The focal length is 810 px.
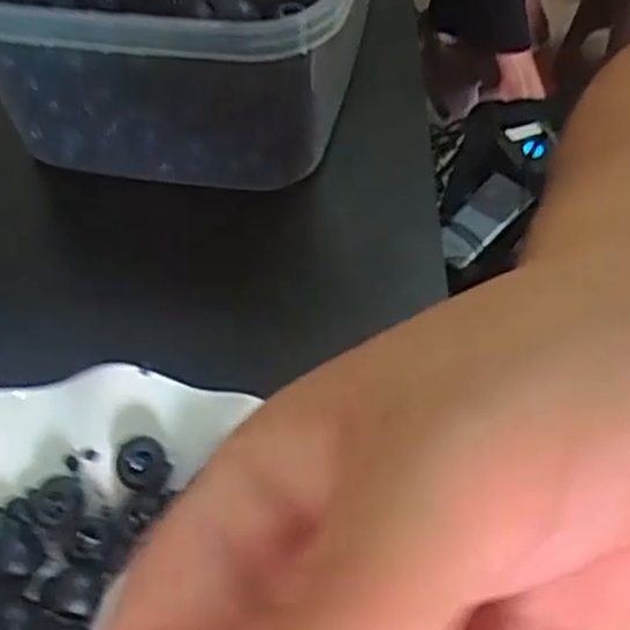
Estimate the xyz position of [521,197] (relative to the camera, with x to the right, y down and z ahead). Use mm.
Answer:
(213, -122, 848)

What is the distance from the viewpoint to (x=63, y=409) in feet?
0.85

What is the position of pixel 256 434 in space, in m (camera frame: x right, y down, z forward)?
(-0.010, 0.020, 0.141)

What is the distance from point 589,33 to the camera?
1.43 m

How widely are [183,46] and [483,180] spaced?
25.06 inches

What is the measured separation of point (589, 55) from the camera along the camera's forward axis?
1.44 metres

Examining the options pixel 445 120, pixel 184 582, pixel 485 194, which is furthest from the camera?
pixel 445 120

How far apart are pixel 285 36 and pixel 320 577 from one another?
0.20m

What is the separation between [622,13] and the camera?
1.10 meters

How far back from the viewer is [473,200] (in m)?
0.85

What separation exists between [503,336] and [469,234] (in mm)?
690

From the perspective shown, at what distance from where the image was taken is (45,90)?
0.31 m

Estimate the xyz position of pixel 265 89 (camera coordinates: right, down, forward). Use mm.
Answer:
(-18, -81, 285)

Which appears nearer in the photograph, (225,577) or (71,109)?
(225,577)

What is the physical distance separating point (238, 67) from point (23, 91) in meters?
0.10

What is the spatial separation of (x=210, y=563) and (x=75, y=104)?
23.1 centimetres

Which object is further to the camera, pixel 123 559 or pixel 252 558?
pixel 123 559

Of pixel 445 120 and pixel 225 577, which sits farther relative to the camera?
pixel 445 120

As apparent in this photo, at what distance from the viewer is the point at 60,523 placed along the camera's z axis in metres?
0.24

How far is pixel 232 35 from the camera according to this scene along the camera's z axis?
0.857 feet

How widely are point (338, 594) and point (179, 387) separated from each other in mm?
163

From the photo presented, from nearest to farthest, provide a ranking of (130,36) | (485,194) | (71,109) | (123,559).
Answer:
1. (123,559)
2. (130,36)
3. (71,109)
4. (485,194)

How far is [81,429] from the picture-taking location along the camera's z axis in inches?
10.20
